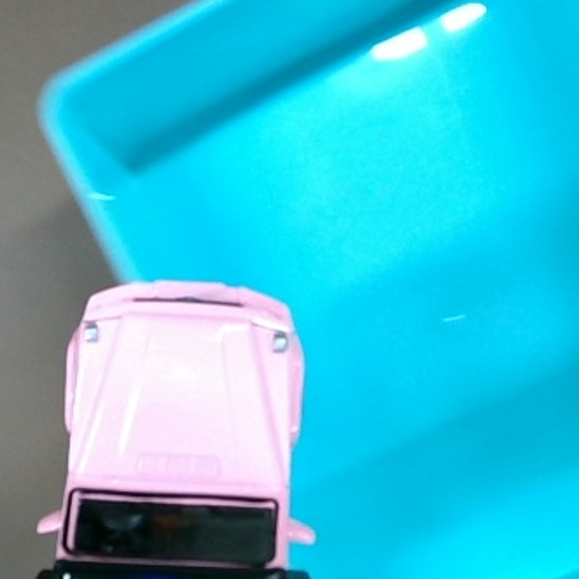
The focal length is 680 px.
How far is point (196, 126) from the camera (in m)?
0.29
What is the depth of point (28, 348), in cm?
30.3
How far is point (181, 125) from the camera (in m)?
0.28
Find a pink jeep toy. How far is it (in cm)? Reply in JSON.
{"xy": [184, 371], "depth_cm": 13.9}
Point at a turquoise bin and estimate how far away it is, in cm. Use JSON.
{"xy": [518, 481], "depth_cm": 31.8}
